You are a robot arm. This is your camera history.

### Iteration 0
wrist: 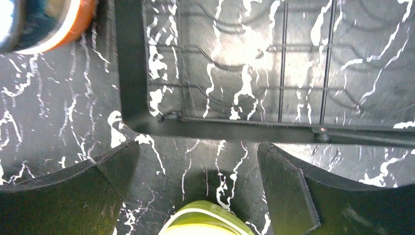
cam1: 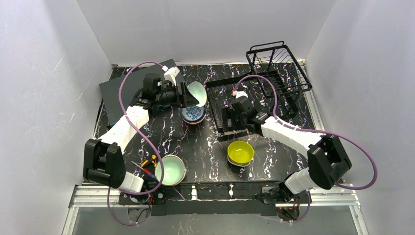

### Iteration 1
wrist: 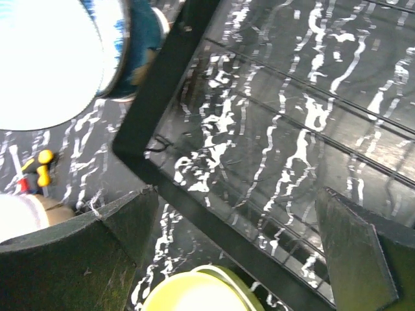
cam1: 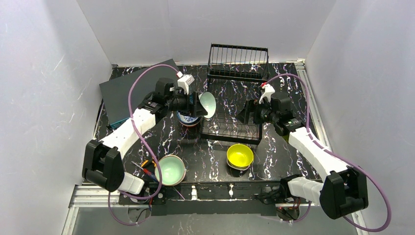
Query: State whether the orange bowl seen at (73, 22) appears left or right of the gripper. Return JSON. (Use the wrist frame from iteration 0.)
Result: {"answer": "left"}
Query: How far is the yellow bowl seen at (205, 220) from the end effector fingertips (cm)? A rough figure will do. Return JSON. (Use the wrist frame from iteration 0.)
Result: {"answer_cm": 8}
